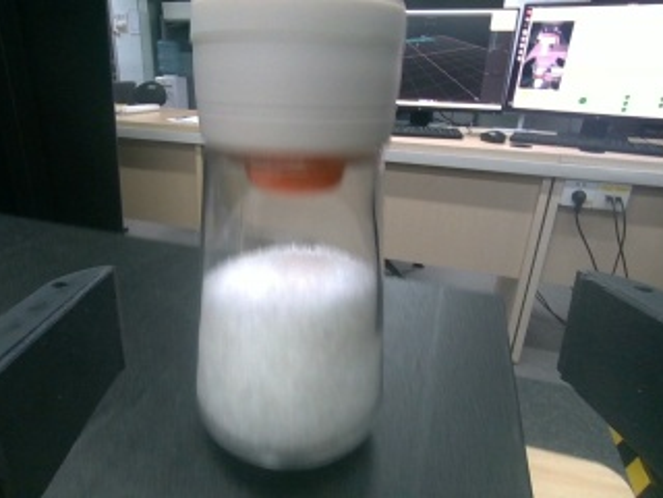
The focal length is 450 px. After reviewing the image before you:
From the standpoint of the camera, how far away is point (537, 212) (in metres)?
1.287

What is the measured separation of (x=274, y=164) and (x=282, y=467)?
93 mm

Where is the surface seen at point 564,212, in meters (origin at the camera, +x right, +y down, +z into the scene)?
(0.634, -0.099, 1.281)

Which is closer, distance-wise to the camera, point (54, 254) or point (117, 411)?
point (117, 411)

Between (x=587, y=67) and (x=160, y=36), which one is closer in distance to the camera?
(x=587, y=67)

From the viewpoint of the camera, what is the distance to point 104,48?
41.73 inches

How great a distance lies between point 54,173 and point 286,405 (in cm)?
131.5

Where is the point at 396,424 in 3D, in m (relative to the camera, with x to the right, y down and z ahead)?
(0.024, 0.065, 0.169)

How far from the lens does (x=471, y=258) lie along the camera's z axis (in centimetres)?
139.3

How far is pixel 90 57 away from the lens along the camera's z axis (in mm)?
1068

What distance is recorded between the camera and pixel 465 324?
0.239 metres

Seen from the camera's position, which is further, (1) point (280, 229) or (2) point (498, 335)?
(2) point (498, 335)

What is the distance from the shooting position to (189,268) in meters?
0.283

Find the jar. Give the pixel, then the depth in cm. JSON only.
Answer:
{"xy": [289, 343], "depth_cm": 12.8}

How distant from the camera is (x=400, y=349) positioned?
0.705 ft

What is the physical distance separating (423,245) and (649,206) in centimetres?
58.1

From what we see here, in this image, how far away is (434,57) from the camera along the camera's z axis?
1.521 m

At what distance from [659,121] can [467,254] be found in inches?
26.67
